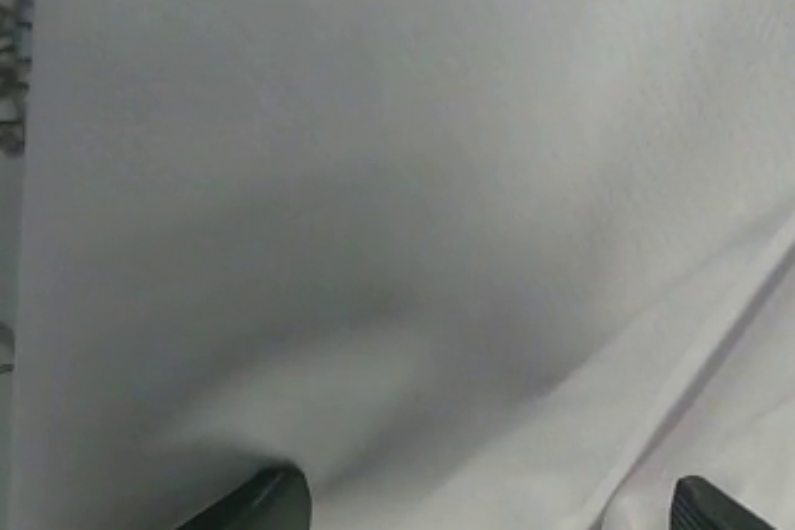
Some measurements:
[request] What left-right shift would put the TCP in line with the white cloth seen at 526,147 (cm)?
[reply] 0.6cm right
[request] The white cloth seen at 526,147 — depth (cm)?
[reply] Around 12.1cm
